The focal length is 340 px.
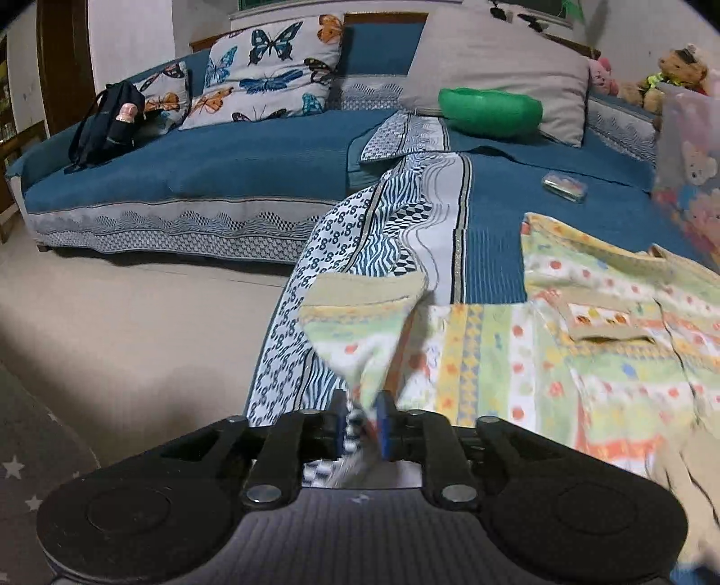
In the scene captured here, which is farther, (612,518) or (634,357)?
(634,357)

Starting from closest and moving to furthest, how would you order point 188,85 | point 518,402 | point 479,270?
point 518,402 → point 479,270 → point 188,85

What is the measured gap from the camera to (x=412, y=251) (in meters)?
0.29

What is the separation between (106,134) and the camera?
0.79 meters

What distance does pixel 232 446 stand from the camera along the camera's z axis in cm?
7.6

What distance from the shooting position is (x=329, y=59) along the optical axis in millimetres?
934

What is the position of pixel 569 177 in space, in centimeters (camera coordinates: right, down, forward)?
(32.6, -21.9, 41.8)

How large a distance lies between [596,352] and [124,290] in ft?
3.65

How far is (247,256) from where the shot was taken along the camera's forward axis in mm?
797

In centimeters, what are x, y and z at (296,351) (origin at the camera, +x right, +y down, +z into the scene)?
(-5.0, 2.6, 25.1)

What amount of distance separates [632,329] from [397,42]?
1.23 metres

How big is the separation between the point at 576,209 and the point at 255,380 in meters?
0.43

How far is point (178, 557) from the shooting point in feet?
0.13

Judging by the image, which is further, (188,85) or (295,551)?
(188,85)

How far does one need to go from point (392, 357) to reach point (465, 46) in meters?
1.09

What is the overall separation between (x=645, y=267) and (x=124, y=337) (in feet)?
3.34

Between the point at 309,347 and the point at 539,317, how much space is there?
0.563 ft

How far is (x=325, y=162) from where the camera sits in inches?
23.76

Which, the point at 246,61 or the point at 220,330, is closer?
the point at 220,330

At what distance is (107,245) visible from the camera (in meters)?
0.87

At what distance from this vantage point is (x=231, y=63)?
964 mm

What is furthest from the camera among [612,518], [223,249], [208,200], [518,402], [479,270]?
[223,249]

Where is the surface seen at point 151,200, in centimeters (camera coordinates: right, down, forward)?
(-57.2, -31.9, 73.8)
